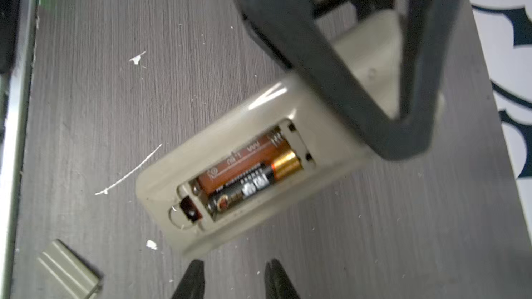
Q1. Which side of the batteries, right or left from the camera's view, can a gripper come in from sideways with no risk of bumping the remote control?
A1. Right

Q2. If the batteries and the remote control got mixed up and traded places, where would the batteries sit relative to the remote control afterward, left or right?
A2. Left

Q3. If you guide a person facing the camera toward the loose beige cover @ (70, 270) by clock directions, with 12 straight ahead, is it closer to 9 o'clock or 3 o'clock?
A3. 3 o'clock

